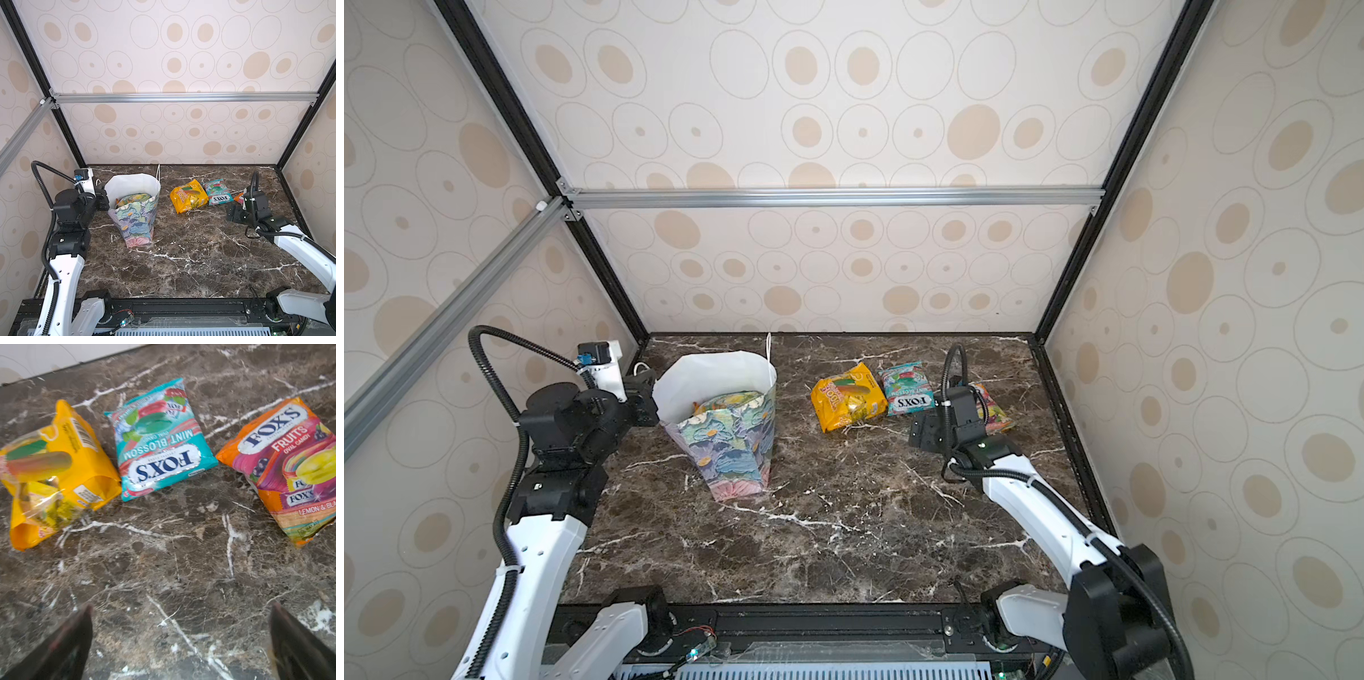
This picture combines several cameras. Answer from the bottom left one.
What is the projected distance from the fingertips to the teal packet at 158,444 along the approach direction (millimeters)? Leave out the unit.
200

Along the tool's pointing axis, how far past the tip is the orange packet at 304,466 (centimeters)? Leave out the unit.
13.9

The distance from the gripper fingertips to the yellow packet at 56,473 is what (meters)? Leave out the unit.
0.218

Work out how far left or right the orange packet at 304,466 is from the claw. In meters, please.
0.135 right

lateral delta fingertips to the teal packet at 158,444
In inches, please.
1.0 left

